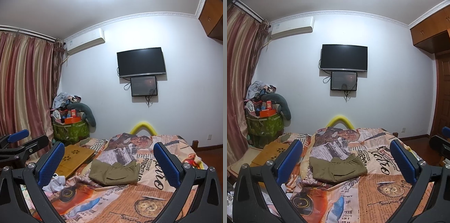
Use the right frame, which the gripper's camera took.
From where the picture was taken, the spot at column 412, row 119 is about 1.8 m away.
Along the camera's viewing axis, the printed bedspread at column 379, row 188 is 0.4 m out.
A string stretched from the spot at column 418, row 104 to the printed bedspread at column 379, row 188 would measure 2.1 m.
Between the spot at column 357, row 149 and the spot at column 418, row 104, the one more in the foreground is the spot at column 357, row 149.
The estimated distance from the spot at column 412, row 119 to the spot at column 357, row 149 is 1.7 m.
The depth of the spot at column 387, row 135 is 0.9 m.
From the viewpoint of this photo, the spot at column 413, row 98 is 1.7 m away.
